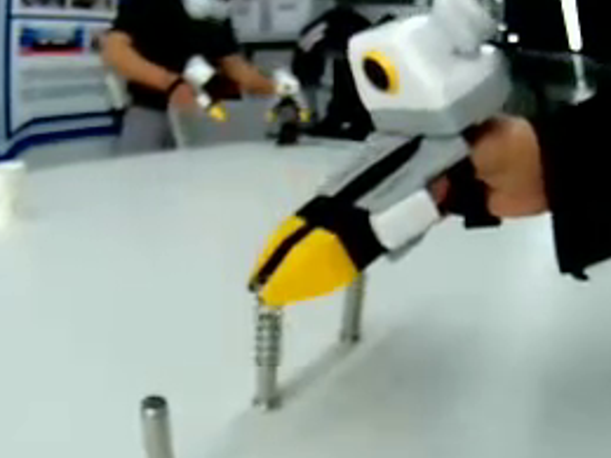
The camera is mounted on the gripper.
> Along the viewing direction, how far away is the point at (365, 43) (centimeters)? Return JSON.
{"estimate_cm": 26.3}
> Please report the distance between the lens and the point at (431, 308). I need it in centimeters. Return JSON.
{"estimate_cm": 43.3}
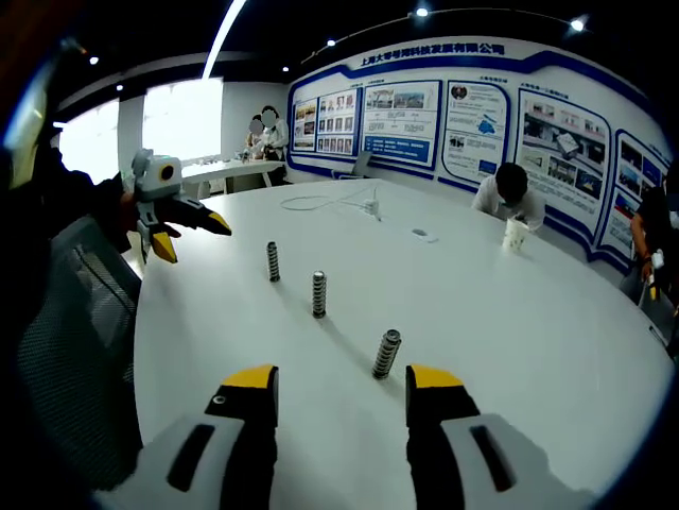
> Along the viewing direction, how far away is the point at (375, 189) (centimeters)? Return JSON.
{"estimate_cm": 96.6}
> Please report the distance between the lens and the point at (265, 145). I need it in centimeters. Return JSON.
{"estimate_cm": 243.8}
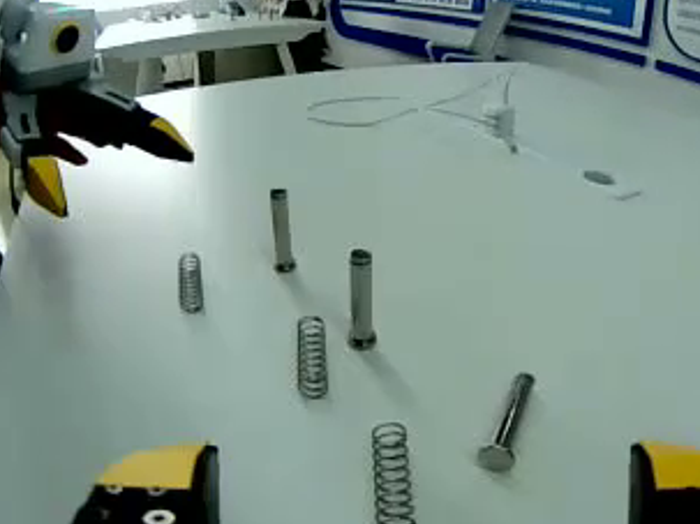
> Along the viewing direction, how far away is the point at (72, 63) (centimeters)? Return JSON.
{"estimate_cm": 31.2}
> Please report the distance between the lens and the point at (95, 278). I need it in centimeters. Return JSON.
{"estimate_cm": 33.4}
